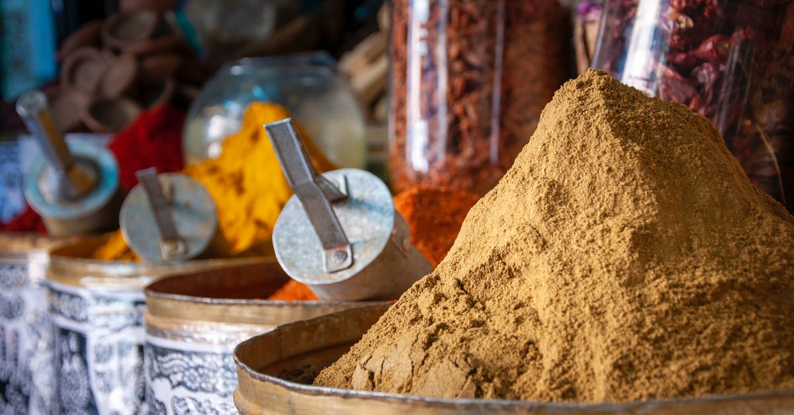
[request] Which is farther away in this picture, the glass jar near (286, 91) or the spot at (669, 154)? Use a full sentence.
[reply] Between the glass jar near (286, 91) and the spot at (669, 154), the object deeper in the scene is the glass jar near (286, 91).
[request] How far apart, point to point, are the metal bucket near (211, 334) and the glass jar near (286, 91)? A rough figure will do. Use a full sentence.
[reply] The 3D distance between the metal bucket near (211, 334) and the glass jar near (286, 91) comes to 0.7 metres.
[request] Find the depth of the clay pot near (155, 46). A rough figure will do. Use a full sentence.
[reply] From where the picture was taken, the clay pot near (155, 46) is about 2.5 metres away.
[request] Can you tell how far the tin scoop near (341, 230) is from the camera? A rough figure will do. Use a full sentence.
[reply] The camera is separated from the tin scoop near (341, 230) by 1.0 metres.
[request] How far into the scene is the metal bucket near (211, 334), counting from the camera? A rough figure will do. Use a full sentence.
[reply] By my estimate, the metal bucket near (211, 334) is 1.1 metres from the camera.
